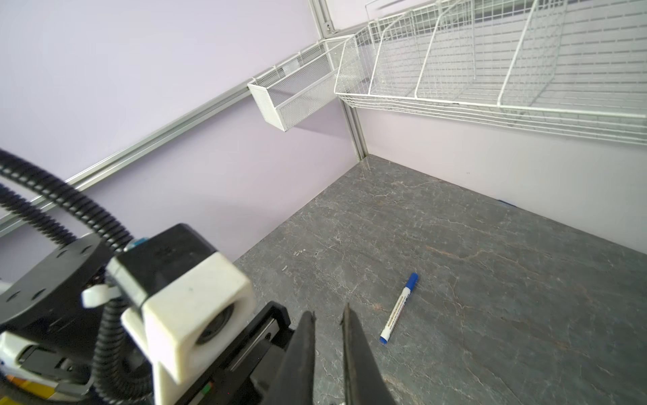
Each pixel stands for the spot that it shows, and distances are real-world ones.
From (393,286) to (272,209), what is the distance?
1.458ft

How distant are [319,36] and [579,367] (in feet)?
2.743

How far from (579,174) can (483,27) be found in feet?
0.920

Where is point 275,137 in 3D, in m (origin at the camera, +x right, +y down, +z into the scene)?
(-0.158, -0.166, 0.700)

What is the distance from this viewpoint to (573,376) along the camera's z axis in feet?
0.980

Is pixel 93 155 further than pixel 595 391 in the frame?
Yes

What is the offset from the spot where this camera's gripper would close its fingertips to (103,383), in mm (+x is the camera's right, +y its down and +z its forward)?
(-104, 33, 12)

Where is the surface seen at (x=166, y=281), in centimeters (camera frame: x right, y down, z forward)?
(-5.9, 3.0, 8.3)

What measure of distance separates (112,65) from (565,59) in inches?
31.36

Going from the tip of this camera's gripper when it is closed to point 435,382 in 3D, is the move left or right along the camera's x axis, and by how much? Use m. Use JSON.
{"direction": "right", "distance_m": 0.166}

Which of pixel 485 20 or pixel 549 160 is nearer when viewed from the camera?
pixel 485 20

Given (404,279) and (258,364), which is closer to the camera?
(258,364)

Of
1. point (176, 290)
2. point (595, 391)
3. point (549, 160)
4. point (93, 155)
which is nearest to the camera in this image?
point (176, 290)

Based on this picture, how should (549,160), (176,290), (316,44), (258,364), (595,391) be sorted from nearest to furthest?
(176,290) < (258,364) < (595,391) < (549,160) < (316,44)

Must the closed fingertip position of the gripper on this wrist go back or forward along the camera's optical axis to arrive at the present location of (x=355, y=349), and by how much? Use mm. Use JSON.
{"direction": "back", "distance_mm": 24}

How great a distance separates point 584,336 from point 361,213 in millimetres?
452

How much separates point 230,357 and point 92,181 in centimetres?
59.7

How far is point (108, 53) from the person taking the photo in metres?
0.466

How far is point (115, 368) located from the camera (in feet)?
0.356

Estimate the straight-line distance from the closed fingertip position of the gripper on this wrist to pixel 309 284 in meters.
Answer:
0.486

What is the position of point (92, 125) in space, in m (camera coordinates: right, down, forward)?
(-0.501, -0.137, 0.484)

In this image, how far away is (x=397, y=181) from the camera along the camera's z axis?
0.697m

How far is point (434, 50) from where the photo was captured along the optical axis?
17.74 inches

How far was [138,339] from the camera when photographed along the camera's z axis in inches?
3.63

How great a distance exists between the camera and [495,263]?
0.431m

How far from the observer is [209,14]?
53.1 centimetres

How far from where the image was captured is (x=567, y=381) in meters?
0.298
